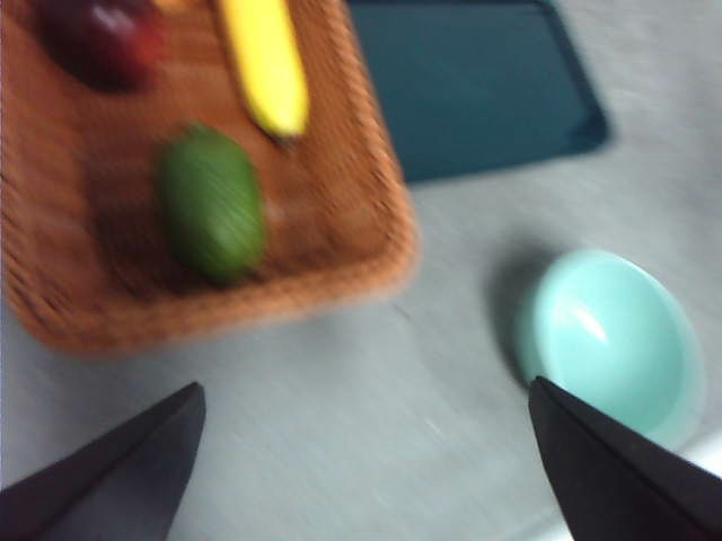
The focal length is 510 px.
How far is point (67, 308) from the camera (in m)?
0.234
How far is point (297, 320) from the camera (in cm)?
31.5
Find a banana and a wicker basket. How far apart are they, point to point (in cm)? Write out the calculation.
Banana: at (267, 62), depth ≈ 31.1 cm
Wicker basket: at (372, 242), depth ≈ 29.9 cm
Difference in the image plane ≈ 12.7 cm
Depth difference = 31.1 - 29.9 = 1.2 cm
Total distance = √(difference in the image plane² + depth difference²) = √(12.7² + 1.2²) = 12.8 cm
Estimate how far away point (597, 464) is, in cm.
9.1
